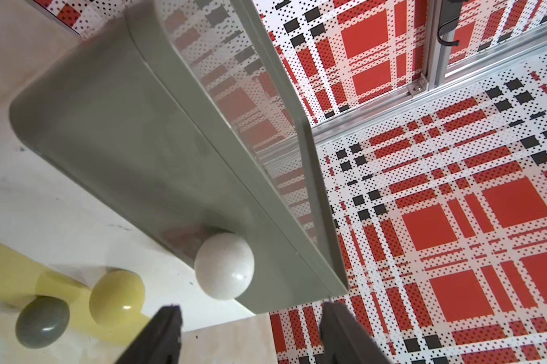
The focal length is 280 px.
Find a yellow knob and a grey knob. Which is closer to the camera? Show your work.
Yellow knob: pixel (117, 295), depth ≈ 14.9 cm
Grey knob: pixel (41, 321), depth ≈ 17.1 cm
Compare the depths: 14.9 < 17.1
Answer: yellow knob
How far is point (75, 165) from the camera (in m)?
0.101
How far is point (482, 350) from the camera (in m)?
0.440
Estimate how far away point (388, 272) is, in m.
0.531
